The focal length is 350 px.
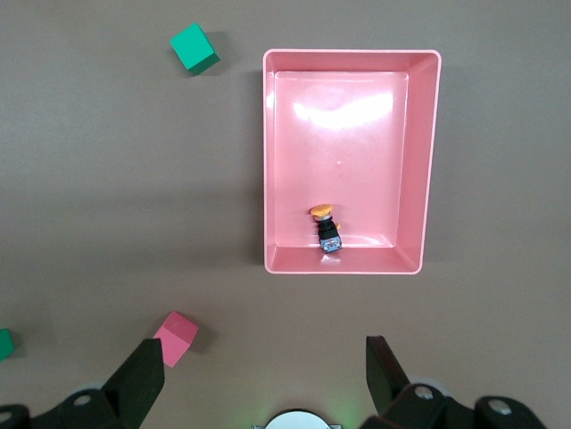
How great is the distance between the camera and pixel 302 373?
68.5 centimetres

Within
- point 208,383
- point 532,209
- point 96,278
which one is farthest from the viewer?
point 208,383

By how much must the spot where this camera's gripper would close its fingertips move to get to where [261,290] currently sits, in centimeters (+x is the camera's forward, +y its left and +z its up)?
(48.0, 3.7, -7.8)

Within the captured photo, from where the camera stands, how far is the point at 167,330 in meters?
0.604

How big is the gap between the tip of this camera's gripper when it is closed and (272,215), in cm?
42.7

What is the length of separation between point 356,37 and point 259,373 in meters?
0.634

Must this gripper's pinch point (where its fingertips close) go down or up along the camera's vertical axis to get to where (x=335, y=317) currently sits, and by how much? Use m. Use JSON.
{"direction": "down", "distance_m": 0.133}

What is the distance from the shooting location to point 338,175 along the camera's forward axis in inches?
23.38

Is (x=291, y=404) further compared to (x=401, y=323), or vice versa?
(x=291, y=404)

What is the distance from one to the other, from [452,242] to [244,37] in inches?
19.60

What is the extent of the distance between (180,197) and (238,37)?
0.280 metres

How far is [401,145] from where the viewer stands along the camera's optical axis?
0.579 meters

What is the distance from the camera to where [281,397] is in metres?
0.698

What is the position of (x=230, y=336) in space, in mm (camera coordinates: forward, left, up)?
(667, 110, -233)

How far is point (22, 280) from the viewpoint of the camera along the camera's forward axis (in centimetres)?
64.6

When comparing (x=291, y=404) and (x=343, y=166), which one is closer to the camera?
(x=343, y=166)

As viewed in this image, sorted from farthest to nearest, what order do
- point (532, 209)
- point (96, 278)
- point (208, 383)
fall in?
point (208, 383)
point (96, 278)
point (532, 209)

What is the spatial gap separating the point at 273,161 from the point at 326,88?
147 millimetres

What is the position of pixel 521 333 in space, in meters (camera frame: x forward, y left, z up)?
(0.658, -0.450, -0.227)

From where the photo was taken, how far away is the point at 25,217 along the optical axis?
24.30 inches

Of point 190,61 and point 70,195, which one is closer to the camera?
point 190,61

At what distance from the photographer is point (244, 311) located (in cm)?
65.5

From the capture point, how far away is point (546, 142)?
0.574 meters

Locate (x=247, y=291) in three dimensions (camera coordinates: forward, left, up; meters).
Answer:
(0.645, 0.075, -0.141)

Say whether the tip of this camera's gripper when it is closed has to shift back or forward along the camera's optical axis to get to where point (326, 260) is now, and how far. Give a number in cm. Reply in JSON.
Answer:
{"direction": "forward", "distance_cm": 40.9}

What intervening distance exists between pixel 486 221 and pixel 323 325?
1.154ft

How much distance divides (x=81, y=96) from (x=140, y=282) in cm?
33.9
